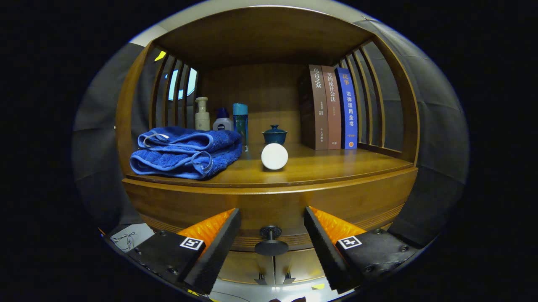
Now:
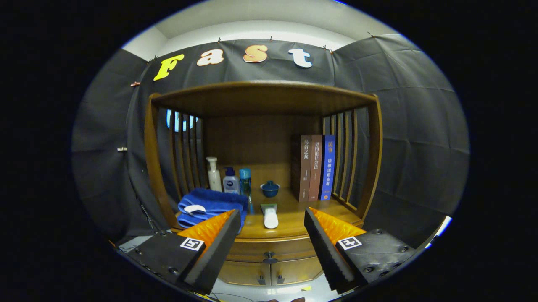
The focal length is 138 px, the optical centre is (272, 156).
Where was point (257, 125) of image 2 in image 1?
[258, 71]
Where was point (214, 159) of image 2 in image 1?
[204, 98]
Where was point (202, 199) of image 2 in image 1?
[176, 134]
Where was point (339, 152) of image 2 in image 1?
[358, 91]
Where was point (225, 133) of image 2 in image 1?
[221, 81]
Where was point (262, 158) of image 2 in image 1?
[265, 105]
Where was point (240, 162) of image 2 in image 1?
hidden
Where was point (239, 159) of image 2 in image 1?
hidden
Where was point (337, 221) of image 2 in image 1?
on the gripper
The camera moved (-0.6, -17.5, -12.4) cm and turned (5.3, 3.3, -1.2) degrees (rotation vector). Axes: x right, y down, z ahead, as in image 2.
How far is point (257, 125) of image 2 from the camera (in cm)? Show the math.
Same point in image 1: (258, 71)
Lens distortion: too large to triangulate
Depth by eye ≈ 57.5 cm
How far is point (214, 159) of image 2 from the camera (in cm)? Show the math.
Same point in image 1: (204, 98)
Lens distortion: too large to triangulate
Depth by eye ≈ 45.2 cm
